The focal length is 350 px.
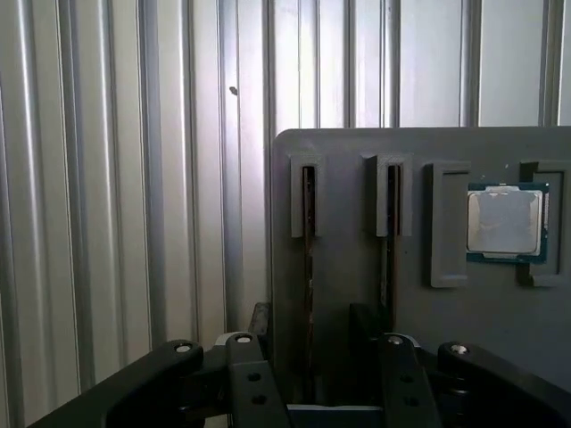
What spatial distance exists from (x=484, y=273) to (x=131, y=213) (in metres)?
0.18

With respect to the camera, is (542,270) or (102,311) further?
(102,311)

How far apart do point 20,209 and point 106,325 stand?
0.244 ft

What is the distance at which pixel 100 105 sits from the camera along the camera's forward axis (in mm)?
175

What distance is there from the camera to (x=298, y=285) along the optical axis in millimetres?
172

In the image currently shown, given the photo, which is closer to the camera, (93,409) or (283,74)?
(93,409)

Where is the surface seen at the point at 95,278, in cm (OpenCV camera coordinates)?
(-10.0, 3.2, 18.3)

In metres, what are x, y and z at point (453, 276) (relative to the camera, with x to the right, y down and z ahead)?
(0.078, 0.027, 0.164)

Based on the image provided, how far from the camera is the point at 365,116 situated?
0.569ft

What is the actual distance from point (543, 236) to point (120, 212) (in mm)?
203

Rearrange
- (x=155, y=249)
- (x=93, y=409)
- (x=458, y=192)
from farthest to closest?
(x=155, y=249), (x=458, y=192), (x=93, y=409)

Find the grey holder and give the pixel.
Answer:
[348, 178]

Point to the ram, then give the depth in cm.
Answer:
(310, 234), 16.0 cm

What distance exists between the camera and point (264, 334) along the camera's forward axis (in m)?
0.12

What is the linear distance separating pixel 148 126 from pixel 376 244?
127mm

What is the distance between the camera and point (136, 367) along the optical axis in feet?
0.30

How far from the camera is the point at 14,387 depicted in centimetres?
18.8

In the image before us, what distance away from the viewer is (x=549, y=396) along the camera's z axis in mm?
81

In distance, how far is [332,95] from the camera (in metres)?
0.17

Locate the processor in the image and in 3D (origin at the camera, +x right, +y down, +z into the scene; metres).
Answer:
(506,224), at (0.101, 0.003, 0.161)
